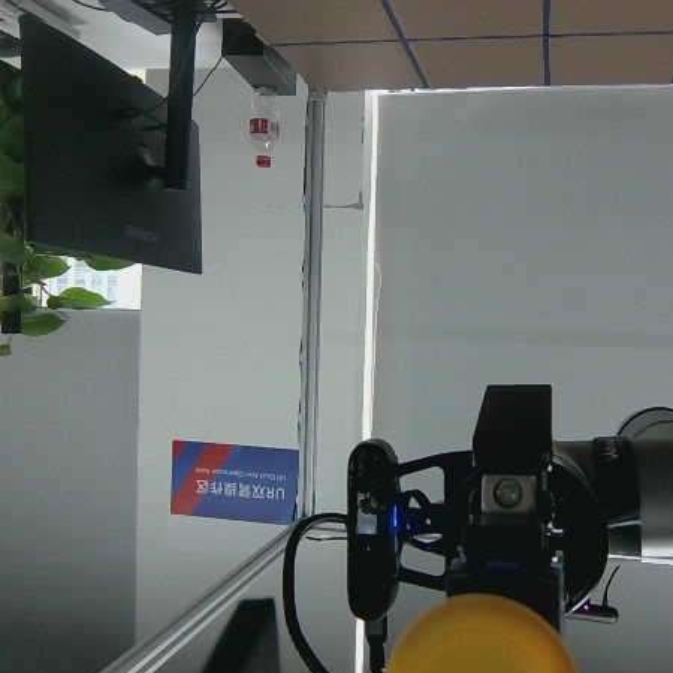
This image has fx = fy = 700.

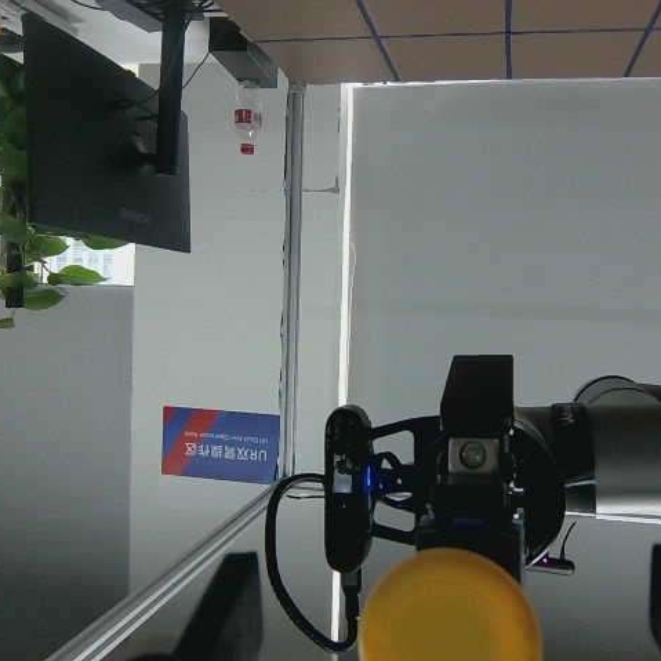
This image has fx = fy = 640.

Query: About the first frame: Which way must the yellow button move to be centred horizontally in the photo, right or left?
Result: Left
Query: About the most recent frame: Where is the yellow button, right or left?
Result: Right
